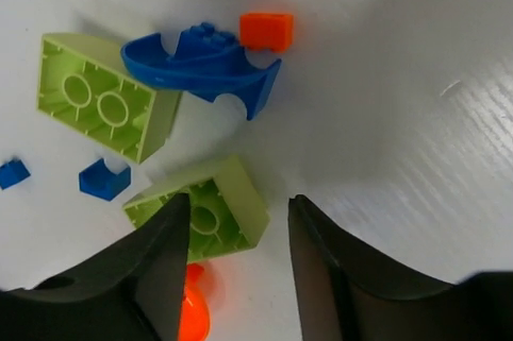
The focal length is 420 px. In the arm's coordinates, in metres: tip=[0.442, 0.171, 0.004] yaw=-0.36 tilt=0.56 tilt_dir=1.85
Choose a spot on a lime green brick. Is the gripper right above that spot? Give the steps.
Lime green brick: pixel (230, 217)
Spot straight below the gripper: (238, 204)
Offset right in the picture ≈ -0.002 m
Offset up in the picture ≈ -0.004 m
Picture right, in the arm's axes = (cos(yaw), sin(yaw)) = (cos(-0.36), sin(-0.36)) = (0.936, -0.352)
Picture up, in the arm's axes = (-sin(yaw), cos(yaw)) = (0.352, 0.936)
Move = offset right · picture right + offset up · picture up = -0.002 · (0.936, -0.352) + (-0.004) · (0.352, 0.936) = (-0.003, -0.003) m
Goal = tip + move = (0.442, 0.171) + (-0.003, -0.003) = (0.439, 0.168) m
Distance to move = √((-0.003)² + (-0.003)²) = 0.004 m
Lined up (within 0.02 m)? 0.004 < 0.02, so yes
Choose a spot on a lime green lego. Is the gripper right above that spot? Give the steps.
Lime green lego: pixel (87, 90)
Spot straight below the gripper: (238, 204)
Offset right in the picture ≈ -0.058 m
Offset up in the picture ≈ 0.036 m
Picture right, in the arm's axes = (cos(yaw), sin(yaw)) = (cos(-0.36), sin(-0.36)) = (0.936, -0.352)
Picture up, in the arm's axes = (-sin(yaw), cos(yaw)) = (0.352, 0.936)
Move = offset right · picture right + offset up · picture up = -0.058 · (0.936, -0.352) + 0.036 · (0.352, 0.936) = (-0.042, 0.054) m
Goal = tip + move = (0.442, 0.171) + (-0.042, 0.054) = (0.400, 0.225) m
Distance to move = √((-0.042)² + 0.054²) = 0.068 m
Lined up (within 0.02 m)? 0.068 ≥ 0.02, so no
